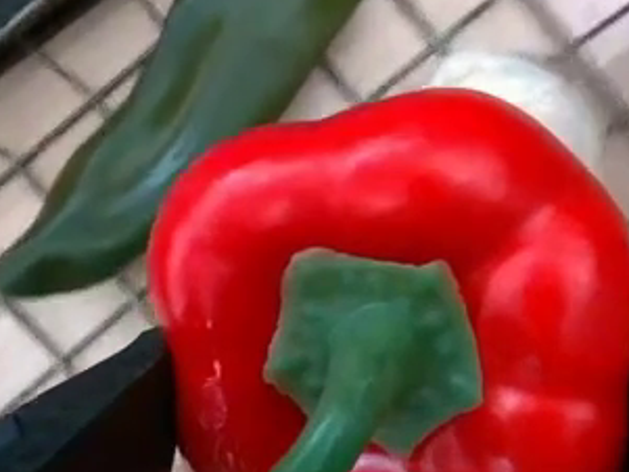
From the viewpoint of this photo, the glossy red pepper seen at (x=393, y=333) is 8.3 cm away.
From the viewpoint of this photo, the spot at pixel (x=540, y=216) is 8.8 cm away.
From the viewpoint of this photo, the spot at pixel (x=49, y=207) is 16.8 cm away.
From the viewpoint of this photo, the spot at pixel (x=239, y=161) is 9.2 cm away.
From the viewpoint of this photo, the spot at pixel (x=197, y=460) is 9.5 cm away.
